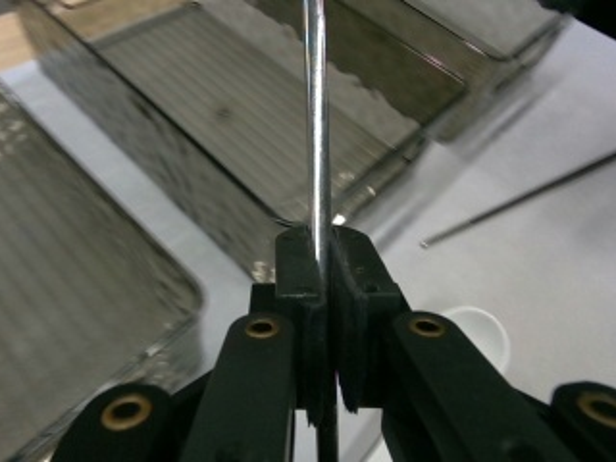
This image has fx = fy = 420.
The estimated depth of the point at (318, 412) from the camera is 0.082 m.
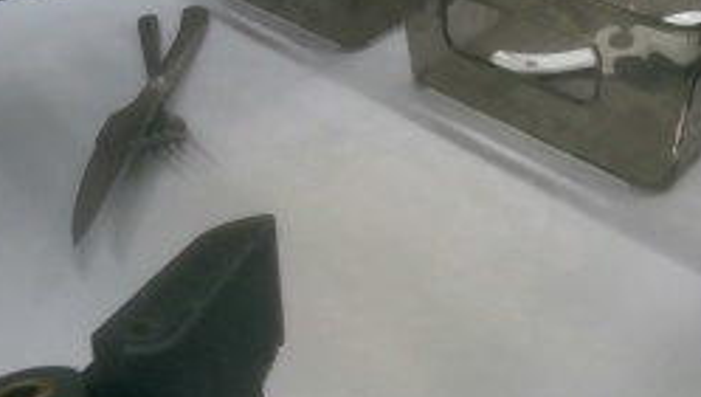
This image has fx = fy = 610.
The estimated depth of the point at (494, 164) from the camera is 0.271 m.
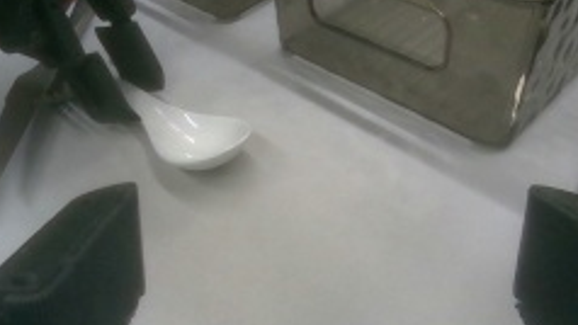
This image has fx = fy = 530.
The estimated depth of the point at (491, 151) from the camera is 0.250 m.
